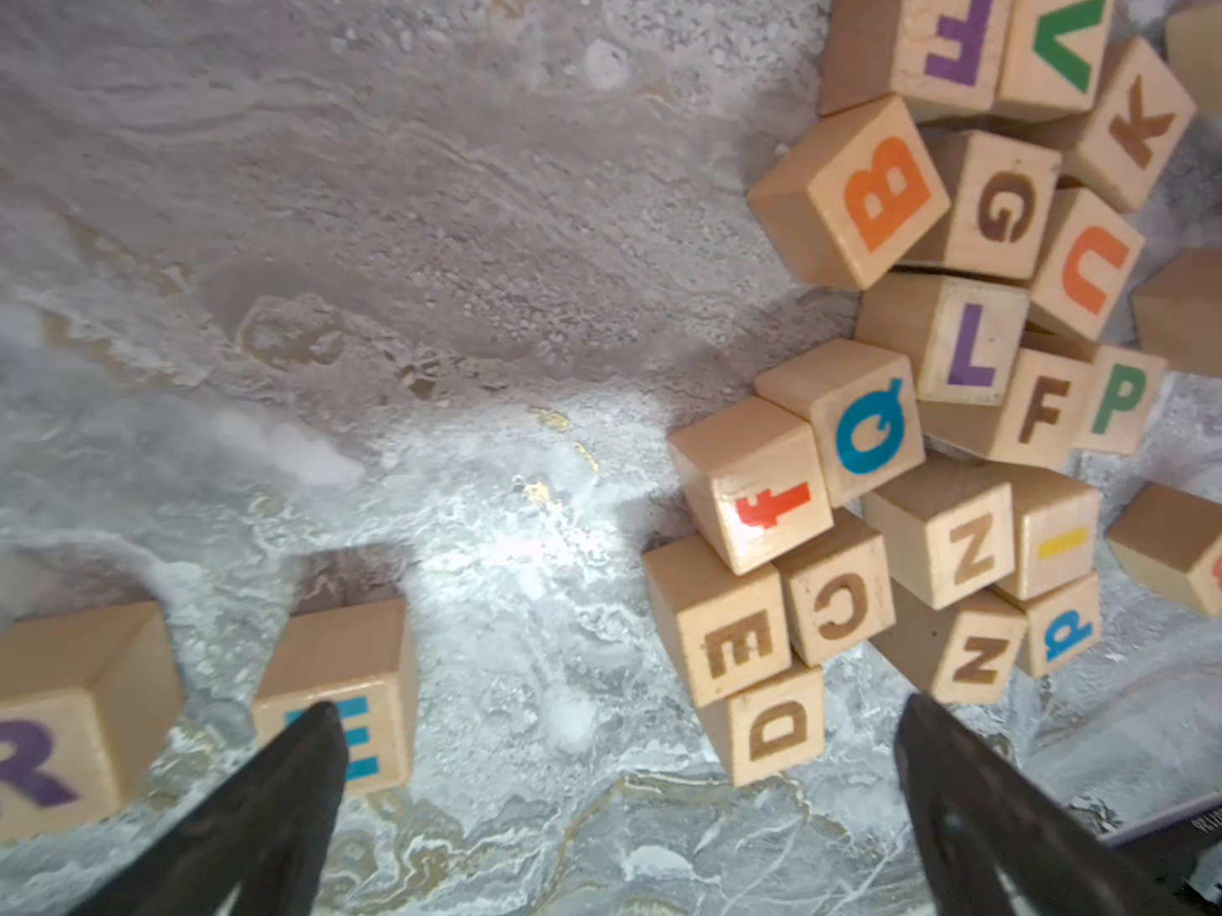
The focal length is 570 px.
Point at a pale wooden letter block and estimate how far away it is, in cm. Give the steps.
Location: (36, 736)
Edges: (17, 623), (70, 826)
Apparent span = sqrt((70 - 17)**2 + (826 - 623)**2) = 210 px
Physical span ~ 4.2 cm
Distance from the camera = focal length * physical span / apparent span = 570 * 4.2 / 210 = 11.4 cm
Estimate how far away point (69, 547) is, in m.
0.127
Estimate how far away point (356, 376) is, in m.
0.135
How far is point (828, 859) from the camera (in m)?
0.225
